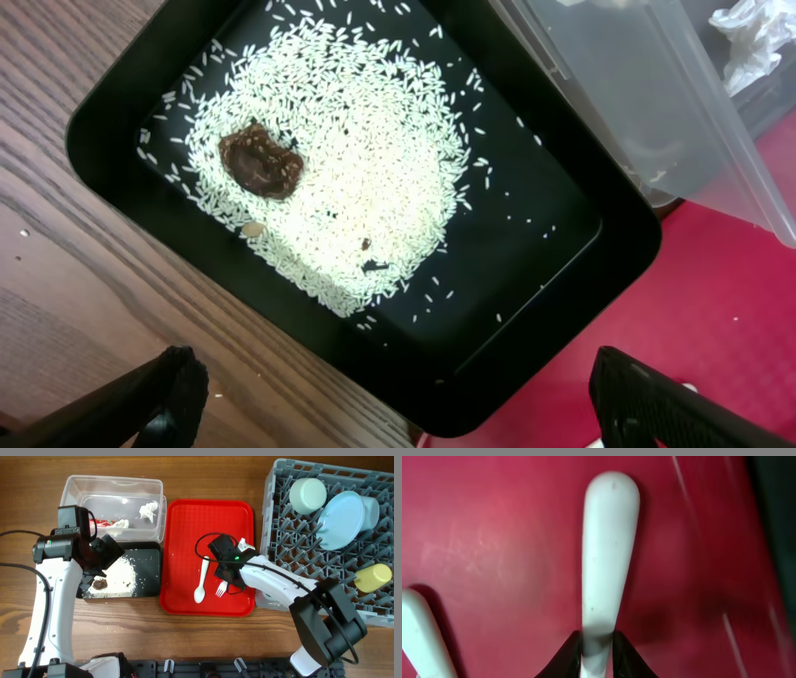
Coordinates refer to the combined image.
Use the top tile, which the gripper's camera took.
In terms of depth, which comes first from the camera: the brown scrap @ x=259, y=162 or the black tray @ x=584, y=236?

In the depth comparison of the brown scrap @ x=259, y=162 and the black tray @ x=584, y=236, the closer one is the brown scrap.

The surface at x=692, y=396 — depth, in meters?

The surface at x=692, y=396 sits 0.069 meters from the camera.

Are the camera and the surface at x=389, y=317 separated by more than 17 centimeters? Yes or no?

yes

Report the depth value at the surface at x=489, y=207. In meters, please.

In this image, the depth of the surface at x=489, y=207 is roughly 0.252 meters.

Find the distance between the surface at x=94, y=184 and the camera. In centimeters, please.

The z-distance from the camera to the surface at x=94, y=184 is 17.7 centimeters.

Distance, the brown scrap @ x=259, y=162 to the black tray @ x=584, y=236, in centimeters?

The brown scrap @ x=259, y=162 and the black tray @ x=584, y=236 are 20.7 centimeters apart.

